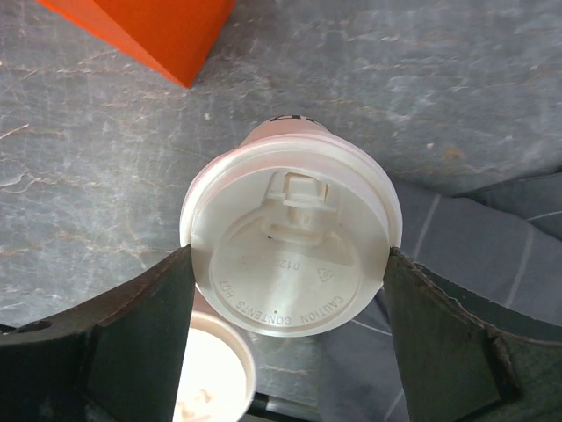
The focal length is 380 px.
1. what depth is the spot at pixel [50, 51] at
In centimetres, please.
The camera is 29.9 cm from the spot at pixel [50, 51].
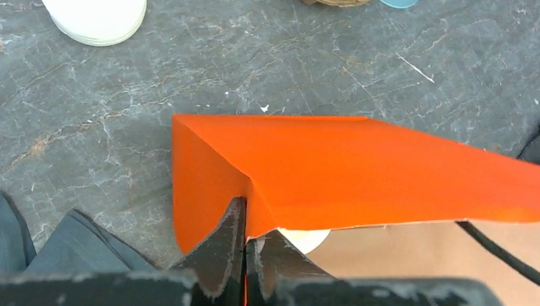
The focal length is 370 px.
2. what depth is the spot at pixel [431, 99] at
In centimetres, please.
The camera is 51.1 cm from the spot at pixel [431, 99].
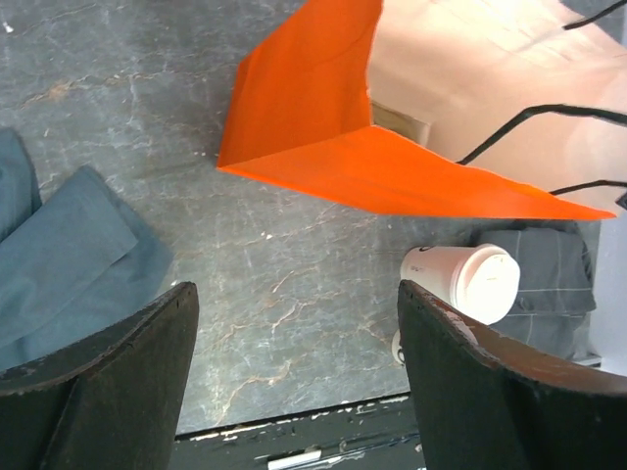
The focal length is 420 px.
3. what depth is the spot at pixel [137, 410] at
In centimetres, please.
The camera is 9.2 cm from the spot at pixel [137, 410].
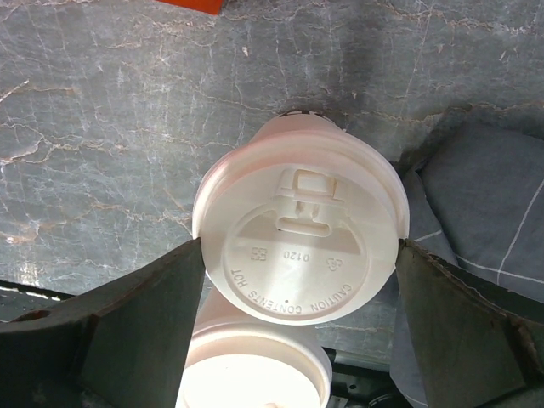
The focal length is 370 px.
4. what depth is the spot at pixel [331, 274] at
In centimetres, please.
The camera is 15.0 cm from the spot at pixel [331, 274].
